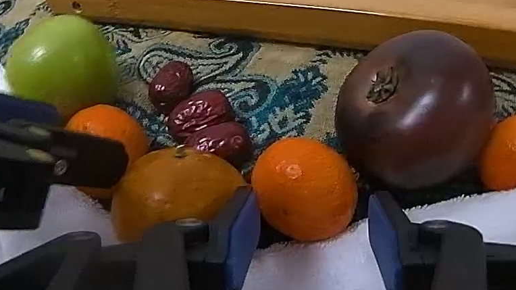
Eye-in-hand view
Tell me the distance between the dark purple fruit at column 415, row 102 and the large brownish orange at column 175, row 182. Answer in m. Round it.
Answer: Just about 0.09 meters.
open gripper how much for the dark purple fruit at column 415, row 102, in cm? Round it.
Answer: It measures about 6 centimeters.
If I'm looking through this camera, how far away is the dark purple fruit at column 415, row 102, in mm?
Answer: It's roughly 175 millimeters from the lens.
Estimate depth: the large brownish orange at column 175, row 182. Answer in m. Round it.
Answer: I'd estimate 0.17 meters.
